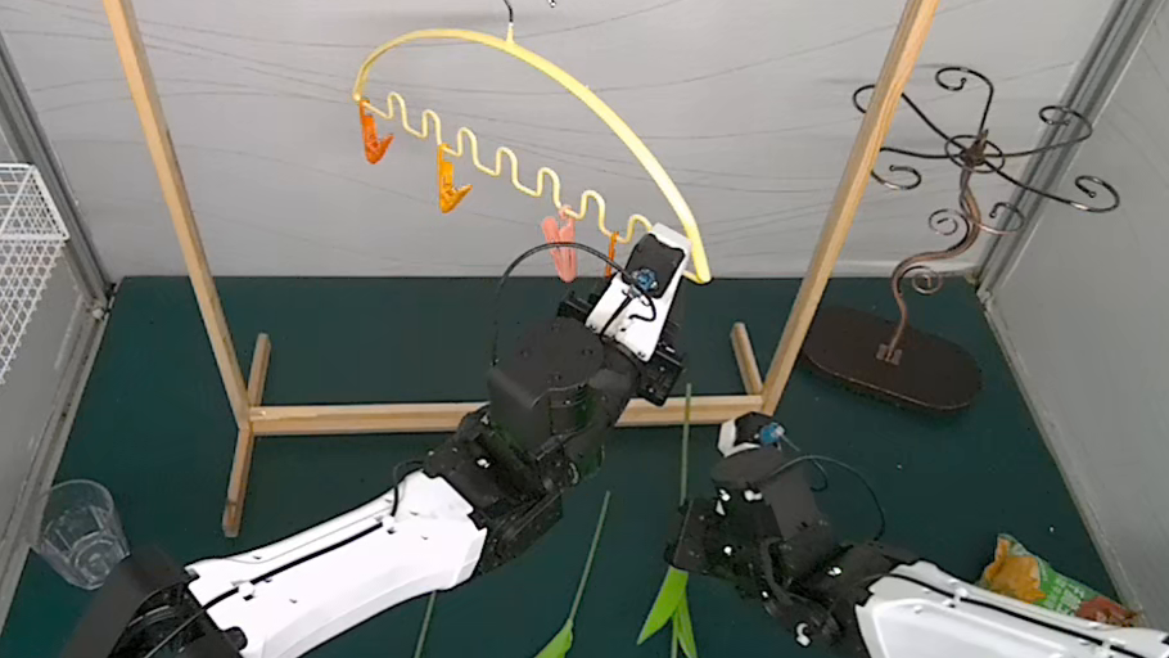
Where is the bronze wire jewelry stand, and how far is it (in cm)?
(998, 176), 89.9 cm
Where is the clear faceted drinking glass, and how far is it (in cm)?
(84, 540), 98.4 cm
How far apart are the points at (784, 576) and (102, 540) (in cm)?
69.7
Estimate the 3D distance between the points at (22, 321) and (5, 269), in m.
0.05
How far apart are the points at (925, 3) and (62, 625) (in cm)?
95.9
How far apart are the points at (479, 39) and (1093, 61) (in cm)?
71.7
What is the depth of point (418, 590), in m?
0.57
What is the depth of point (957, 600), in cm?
58.8
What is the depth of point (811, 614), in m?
0.65
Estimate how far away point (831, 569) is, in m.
0.67
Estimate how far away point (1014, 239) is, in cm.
120.4
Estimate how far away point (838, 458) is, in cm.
107.3
